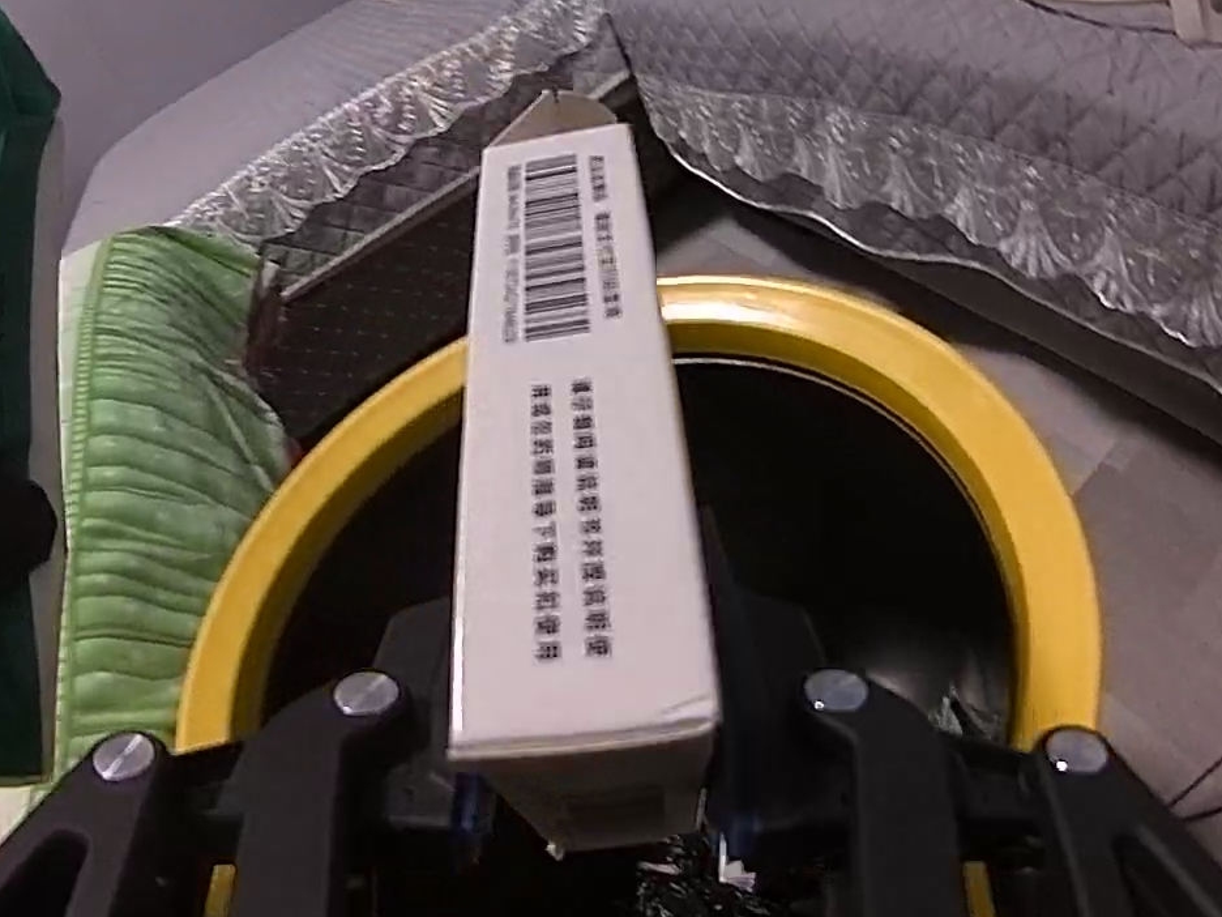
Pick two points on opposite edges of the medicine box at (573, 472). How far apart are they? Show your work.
True span: about 2.5 cm
Edges: (460, 469), (691, 477)
Span in the image = sqrt((691 - 460)^2 + (477 - 469)^2) = 231 px
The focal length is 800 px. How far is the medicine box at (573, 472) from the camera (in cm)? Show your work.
Distance = focal length * true span / span in the image = 800 * 2.5 / 231 = 8.7 cm
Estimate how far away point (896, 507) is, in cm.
24.4
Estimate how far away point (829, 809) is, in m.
0.065
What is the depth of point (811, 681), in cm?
7.7
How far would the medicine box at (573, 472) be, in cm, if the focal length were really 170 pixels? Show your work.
Distance = focal length * true span / span in the image = 170 * 2.5 / 231 = 1.8 cm
